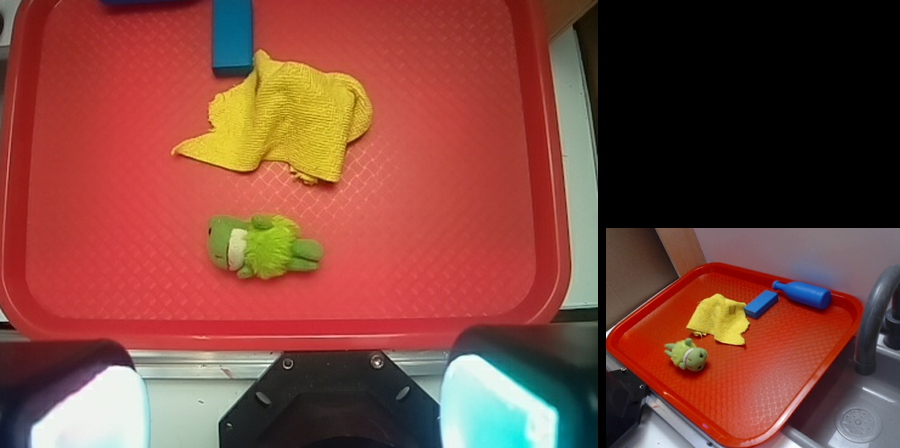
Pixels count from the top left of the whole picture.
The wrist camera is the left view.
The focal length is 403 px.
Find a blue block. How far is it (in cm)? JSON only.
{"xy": [233, 33], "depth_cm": 30.6}
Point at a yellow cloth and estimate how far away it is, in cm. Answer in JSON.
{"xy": [287, 119], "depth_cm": 28.9}
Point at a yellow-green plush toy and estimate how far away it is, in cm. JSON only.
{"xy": [261, 247], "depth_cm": 28.2}
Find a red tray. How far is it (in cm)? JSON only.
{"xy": [454, 142], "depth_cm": 30.3}
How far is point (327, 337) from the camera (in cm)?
28.0
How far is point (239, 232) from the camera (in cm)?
28.5
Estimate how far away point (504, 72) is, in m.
0.307
